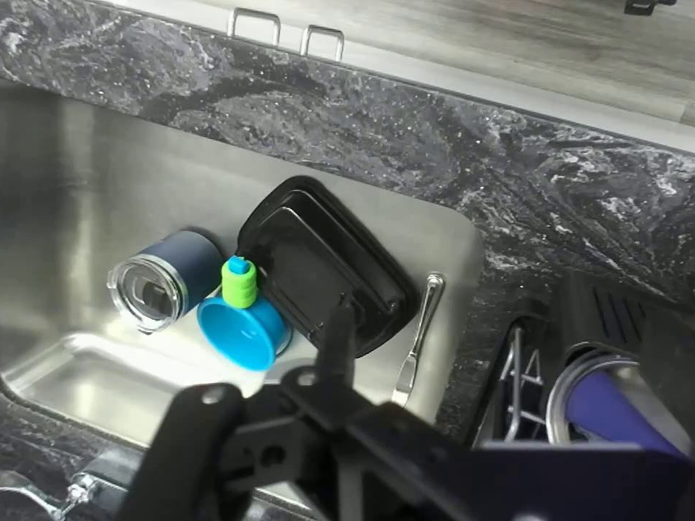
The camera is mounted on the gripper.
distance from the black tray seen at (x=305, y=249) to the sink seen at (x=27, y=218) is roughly 35.6 cm
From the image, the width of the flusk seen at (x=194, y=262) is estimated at 8.3 cm.
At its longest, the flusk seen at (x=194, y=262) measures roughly 13.0 cm.
